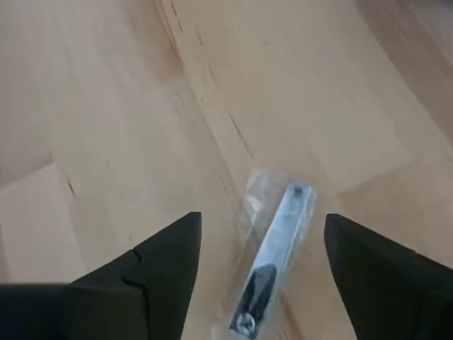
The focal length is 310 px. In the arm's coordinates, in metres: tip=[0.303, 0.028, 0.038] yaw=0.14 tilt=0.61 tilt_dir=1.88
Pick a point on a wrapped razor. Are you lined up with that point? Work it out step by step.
Wrapped razor: pixel (273, 247)
Going straight down, the gripper lands at: (271, 229)
Error right in the image ≈ 0.001 m
Error up in the image ≈ -0.009 m
Image right, in the arm's axes = (cos(yaw), sin(yaw)) = (cos(0.14), sin(0.14)) = (0.990, 0.140)
Image up, in the arm's axes = (-sin(yaw), cos(yaw)) = (-0.140, 0.990)
Move = error right · image right + error up · image up = 0.001 · (0.990, 0.140) + (-0.009) · (-0.140, 0.990) = (0.002, -0.009) m
Goal = tip + move = (0.303, 0.028) + (0.002, -0.009) = (0.305, 0.019) m
Distance to move = √(0.002² + (-0.009)²) = 0.009 m
Lined up (within 0.02 m)? 0.009 < 0.02, so yes
